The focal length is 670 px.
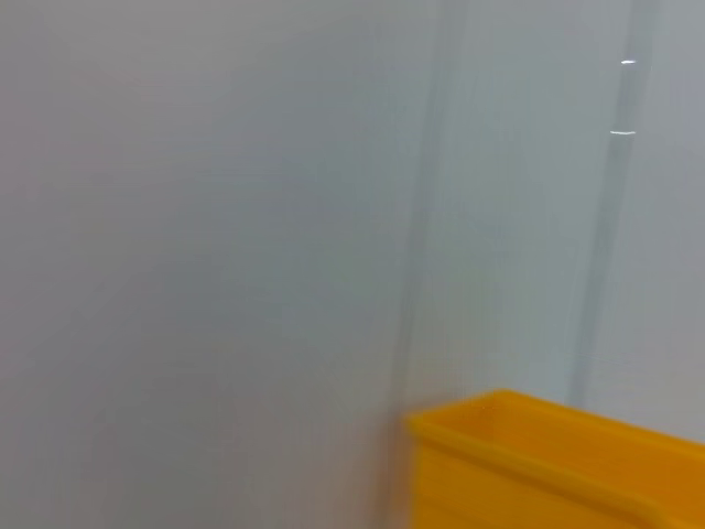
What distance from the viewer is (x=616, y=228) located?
0.823m

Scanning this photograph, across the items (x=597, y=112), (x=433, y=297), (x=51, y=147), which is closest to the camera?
(x=51, y=147)

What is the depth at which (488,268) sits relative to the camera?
2.116 ft

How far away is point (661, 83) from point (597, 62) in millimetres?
84

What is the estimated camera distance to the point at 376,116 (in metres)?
0.463

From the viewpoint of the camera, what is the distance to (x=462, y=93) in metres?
0.548

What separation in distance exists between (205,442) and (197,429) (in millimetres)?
12

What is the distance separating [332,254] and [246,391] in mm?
108

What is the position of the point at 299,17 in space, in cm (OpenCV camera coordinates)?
(-2.6, -14.3, 38.6)

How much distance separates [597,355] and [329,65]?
1.916ft

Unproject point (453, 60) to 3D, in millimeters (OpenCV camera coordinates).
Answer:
(84, -162, 526)

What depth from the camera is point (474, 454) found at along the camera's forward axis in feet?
1.518

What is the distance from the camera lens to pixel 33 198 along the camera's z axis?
292 mm

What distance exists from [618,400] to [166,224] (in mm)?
672

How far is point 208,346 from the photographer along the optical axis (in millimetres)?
384

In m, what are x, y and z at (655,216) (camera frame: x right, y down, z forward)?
(0.366, -0.060, 0.797)

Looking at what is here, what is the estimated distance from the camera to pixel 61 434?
1.062 feet

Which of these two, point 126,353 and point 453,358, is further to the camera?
point 453,358

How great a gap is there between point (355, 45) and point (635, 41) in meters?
0.512

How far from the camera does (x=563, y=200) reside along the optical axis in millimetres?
768

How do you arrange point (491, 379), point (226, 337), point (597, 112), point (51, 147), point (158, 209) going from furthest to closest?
1. point (597, 112)
2. point (491, 379)
3. point (226, 337)
4. point (158, 209)
5. point (51, 147)

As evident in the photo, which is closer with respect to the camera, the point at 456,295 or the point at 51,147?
the point at 51,147

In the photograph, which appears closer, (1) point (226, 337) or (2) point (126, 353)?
(2) point (126, 353)
